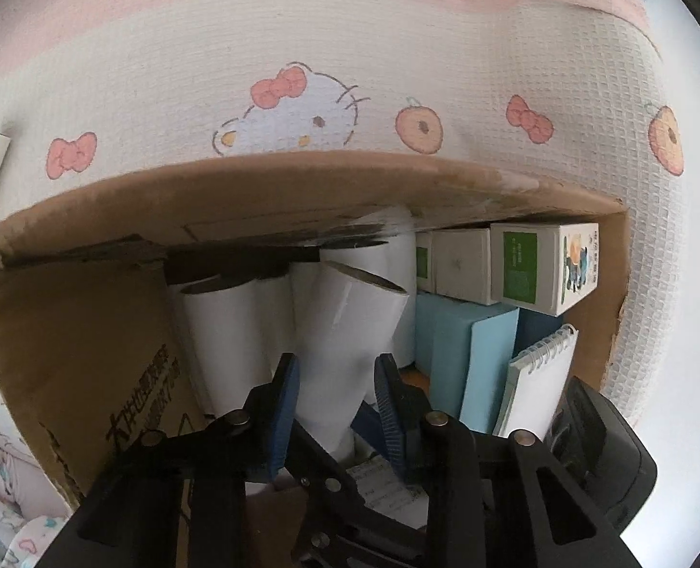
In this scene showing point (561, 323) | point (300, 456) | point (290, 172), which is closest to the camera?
point (290, 172)

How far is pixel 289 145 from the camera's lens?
223 millimetres

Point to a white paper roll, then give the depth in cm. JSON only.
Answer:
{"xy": [350, 313], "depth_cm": 12.0}

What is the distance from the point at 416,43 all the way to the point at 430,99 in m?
0.069

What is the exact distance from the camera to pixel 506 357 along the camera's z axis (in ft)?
0.522

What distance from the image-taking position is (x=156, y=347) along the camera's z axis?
0.382 feet

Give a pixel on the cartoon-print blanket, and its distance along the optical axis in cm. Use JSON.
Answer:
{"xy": [297, 101], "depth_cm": 21.6}

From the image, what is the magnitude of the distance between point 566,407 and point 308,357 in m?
0.229

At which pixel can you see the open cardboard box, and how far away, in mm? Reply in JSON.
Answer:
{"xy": [297, 178], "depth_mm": 48}

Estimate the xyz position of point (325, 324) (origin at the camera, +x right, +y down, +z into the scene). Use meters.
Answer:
(-0.010, 0.016, 0.121)

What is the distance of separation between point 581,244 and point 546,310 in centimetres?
4.8

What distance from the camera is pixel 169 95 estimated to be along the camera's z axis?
170 mm

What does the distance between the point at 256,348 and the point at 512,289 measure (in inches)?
5.95

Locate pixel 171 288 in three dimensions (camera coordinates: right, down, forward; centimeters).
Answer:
(-10.1, 0.2, 14.8)

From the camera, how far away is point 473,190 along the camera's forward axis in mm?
65

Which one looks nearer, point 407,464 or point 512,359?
point 407,464

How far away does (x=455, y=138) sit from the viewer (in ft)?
0.927

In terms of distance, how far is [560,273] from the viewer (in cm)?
12.6

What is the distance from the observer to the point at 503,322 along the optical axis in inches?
6.04

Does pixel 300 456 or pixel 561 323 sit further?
pixel 561 323
